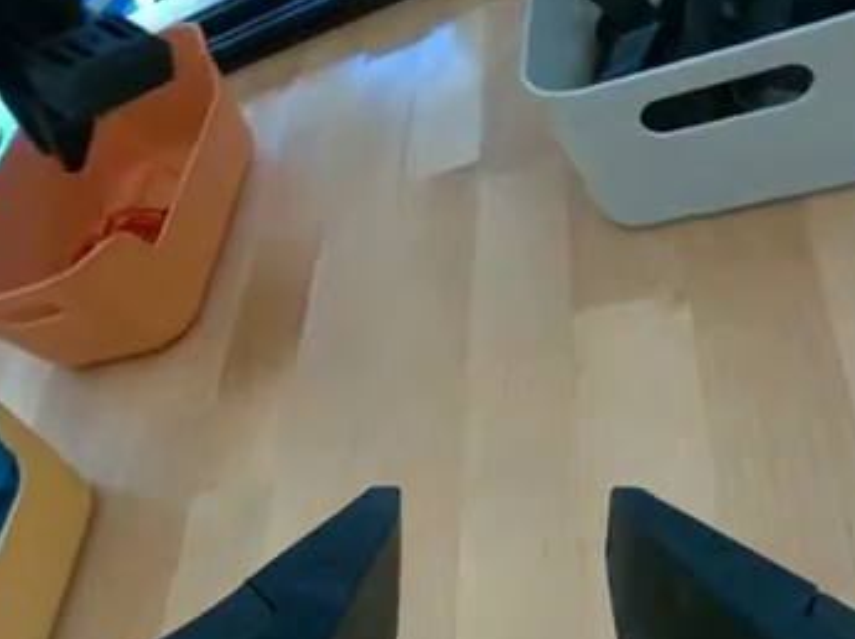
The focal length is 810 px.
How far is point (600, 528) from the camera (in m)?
0.281
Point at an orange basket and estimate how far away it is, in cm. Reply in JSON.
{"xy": [87, 298], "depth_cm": 40.7}
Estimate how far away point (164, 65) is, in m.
0.358
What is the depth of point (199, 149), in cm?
45.4
